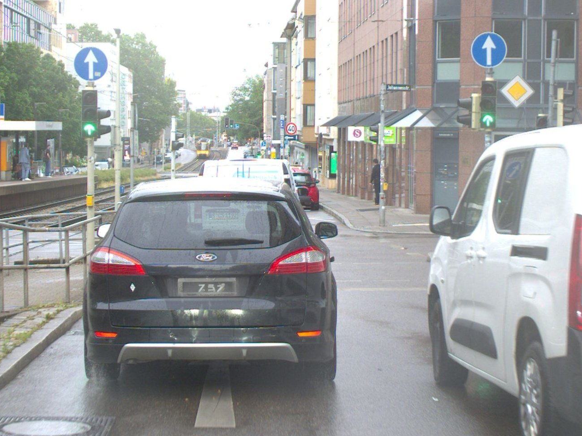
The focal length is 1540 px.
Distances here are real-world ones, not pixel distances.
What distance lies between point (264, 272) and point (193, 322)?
22.1 inches

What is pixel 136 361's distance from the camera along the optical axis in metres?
10.0

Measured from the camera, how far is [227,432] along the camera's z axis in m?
9.48

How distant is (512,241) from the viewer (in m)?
9.10

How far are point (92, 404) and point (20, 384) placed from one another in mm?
1040

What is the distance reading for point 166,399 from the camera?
1002 cm

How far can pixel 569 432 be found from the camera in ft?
25.0

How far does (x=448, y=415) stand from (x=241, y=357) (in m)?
1.37

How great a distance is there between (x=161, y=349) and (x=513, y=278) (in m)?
2.43

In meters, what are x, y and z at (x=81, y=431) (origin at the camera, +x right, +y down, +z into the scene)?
(-1.35, 1.37, 9.93)

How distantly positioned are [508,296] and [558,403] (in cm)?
118

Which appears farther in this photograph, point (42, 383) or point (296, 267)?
point (42, 383)

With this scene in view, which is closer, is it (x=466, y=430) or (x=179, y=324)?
(x=466, y=430)

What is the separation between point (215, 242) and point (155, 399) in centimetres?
109

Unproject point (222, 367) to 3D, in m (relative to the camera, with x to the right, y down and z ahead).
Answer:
(-0.45, 0.97, 10.00)

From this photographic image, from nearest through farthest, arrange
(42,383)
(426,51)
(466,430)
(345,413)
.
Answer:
1. (466,430)
2. (345,413)
3. (42,383)
4. (426,51)

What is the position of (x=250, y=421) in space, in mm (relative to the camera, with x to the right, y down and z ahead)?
(-256, 1284, 9773)

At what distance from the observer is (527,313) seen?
27.4 ft

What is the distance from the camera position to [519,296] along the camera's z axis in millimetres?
8793

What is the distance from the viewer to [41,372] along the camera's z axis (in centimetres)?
1155

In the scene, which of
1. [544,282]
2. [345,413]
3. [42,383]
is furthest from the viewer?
[42,383]

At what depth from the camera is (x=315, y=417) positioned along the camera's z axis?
991cm

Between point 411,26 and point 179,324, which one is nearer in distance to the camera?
point 179,324
